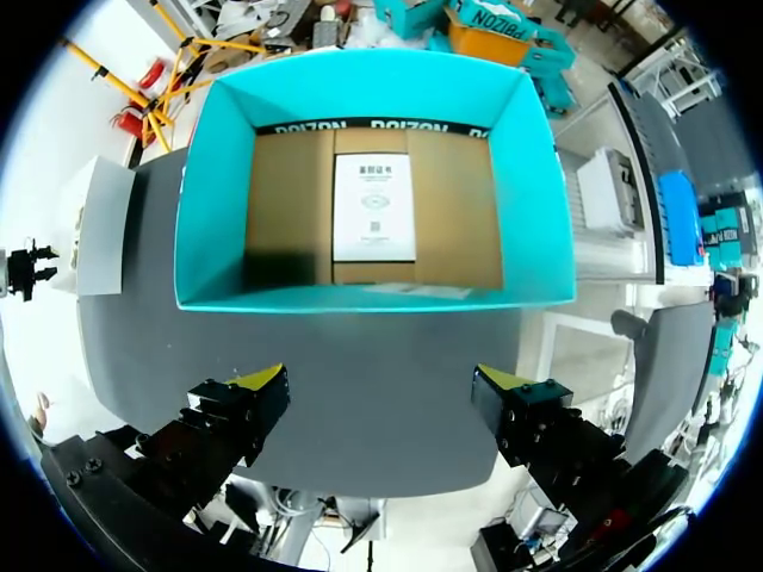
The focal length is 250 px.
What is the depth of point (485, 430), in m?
0.355
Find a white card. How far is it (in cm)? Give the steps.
Pixel: (373, 209)
Opposite edges: (334, 207), (413, 207)
Span in the image = 413 − 334 = 79 px
Physical span ≈ 11.2 cm
Depth = focal length × physical span / span in the image = 250 × 11.2 / 79 = 35.4 cm
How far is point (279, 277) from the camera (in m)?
0.341
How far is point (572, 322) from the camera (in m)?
1.018
